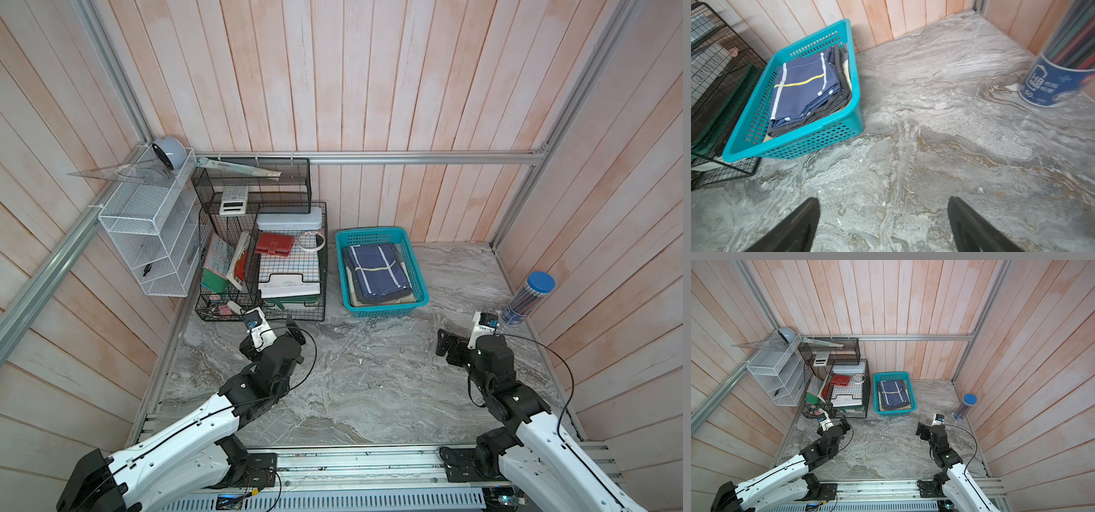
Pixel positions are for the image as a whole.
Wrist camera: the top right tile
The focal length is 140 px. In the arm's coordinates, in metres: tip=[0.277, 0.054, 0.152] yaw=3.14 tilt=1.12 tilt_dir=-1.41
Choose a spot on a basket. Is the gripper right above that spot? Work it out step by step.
Basket: pixel (799, 143)
Where the gripper would land: (919, 222)
Gap right in the picture ≈ -0.191 m
Gap up in the picture ≈ 0.110 m
Picture right, in the arm's axes = (cos(yaw), sin(yaw)) = (cos(3.14), sin(3.14)) = (-1.000, 0.002)
Picture up, in the arm's axes = (-sin(yaw), cos(yaw)) = (-0.002, -1.000)
Move = gap right × picture right + gap up × picture up = -0.191 × (-1.000, 0.002) + 0.110 × (-0.002, -1.000) = (0.191, -0.110) m
Goal = tip + move = (0.277, 0.054) + (0.191, -0.110) = (0.468, -0.056) m
Distance to move = √(0.191² + (-0.110)²) = 0.220 m
Lined up (within 0.02 m)? 0.220 ≥ 0.02, so no
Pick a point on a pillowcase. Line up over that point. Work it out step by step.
Pillowcase: pixel (799, 87)
Where the gripper would land: (919, 222)
Gap right in the picture ≈ -0.219 m
Gap up in the picture ≈ 0.233 m
Picture right, in the arm's axes = (cos(yaw), sin(yaw)) = (cos(3.14), sin(3.14)) = (-1.000, 0.002)
Picture up, in the arm's axes = (-sin(yaw), cos(yaw)) = (-0.002, -1.000)
Move = gap right × picture right + gap up × picture up = -0.219 × (-1.000, 0.002) + 0.233 × (-0.002, -1.000) = (0.219, -0.233) m
Goal = tip + move = (0.277, 0.054) + (0.219, -0.233) = (0.496, -0.179) m
Distance to move = √(0.219² + (-0.233)²) = 0.320 m
Lined up to begin with (within 0.02 m)? 0.320 ≥ 0.02, so no
